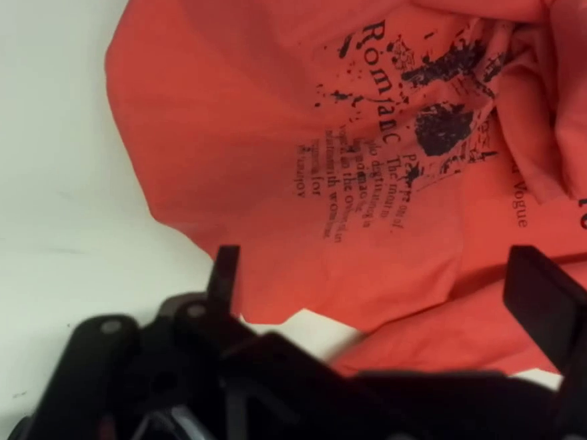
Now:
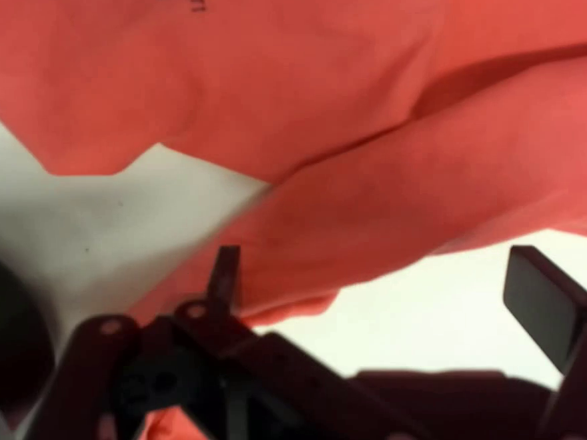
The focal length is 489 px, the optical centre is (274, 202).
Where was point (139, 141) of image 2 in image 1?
[295, 305]
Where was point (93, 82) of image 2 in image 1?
[282, 276]
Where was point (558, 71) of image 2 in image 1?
hidden
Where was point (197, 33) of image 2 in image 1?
[333, 251]
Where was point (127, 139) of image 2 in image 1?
[290, 304]
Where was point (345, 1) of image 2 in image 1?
[411, 239]
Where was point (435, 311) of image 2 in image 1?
hidden
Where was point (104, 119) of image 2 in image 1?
[282, 293]
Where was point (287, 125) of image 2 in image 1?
[376, 299]
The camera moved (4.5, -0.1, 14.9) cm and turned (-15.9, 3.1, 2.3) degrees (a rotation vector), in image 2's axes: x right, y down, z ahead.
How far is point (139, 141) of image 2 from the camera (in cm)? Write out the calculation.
Same point in image 1: (295, 305)
Lens distortion: small
With the camera's turn undone = (295, 305) rotated by (15.9, -3.1, -2.3) degrees = (270, 167)
Disparity in x = 270 - 139 = 131 px
Pixels from centre = 270 - 274 = -4 px
Depth = (focal length * move right - pixels from centre * move ahead) / disparity = (489 * 4.5 - (-4) * 14.9) / 131 = (2200.5 - (-59.6)) / 131 = 2260.1 / 131 = 17.3 cm
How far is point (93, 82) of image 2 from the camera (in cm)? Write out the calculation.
Same point in image 1: (282, 276)
Lens distortion: small
With the camera's turn undone = (282, 276) rotated by (15.9, -3.1, -2.3) degrees = (256, 140)
Disparity in x = 256 - 93 = 163 px
Pixels from centre = 256 - 274 = -18 px
Depth = (focal length * move right - pixels from centre * move ahead) / disparity = (489 * 4.5 - (-18) * 14.9) / 163 = (2200.5 - (-268.2)) / 163 = 2468.7 / 163 = 15.1 cm
